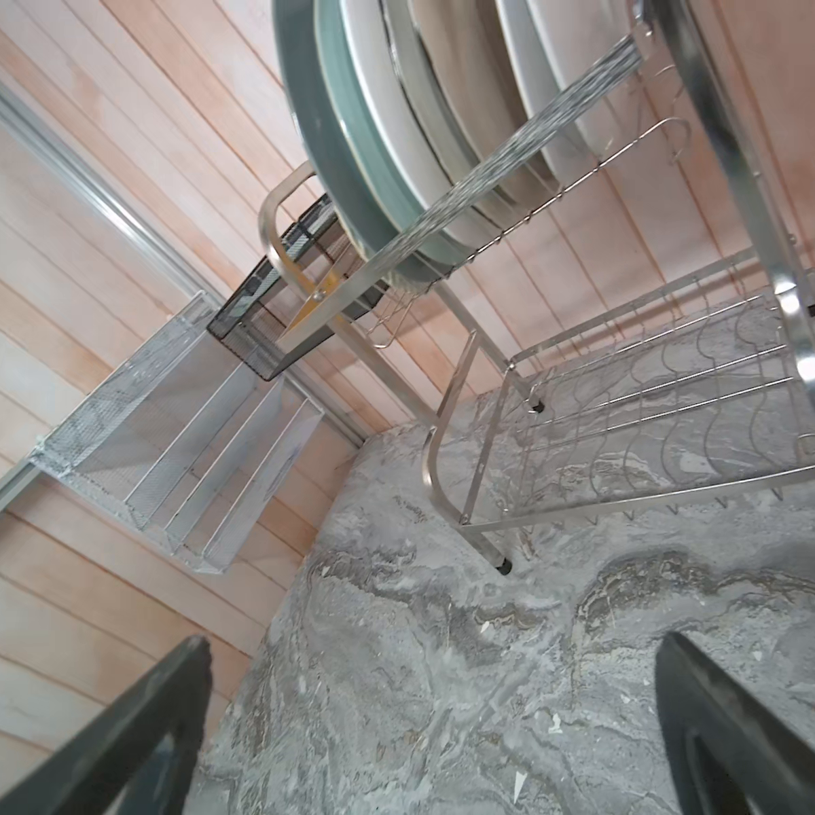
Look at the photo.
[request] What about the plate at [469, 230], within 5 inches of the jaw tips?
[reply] No
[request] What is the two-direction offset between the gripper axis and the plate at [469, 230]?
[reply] Right 0.8 inches, then up 1.9 inches
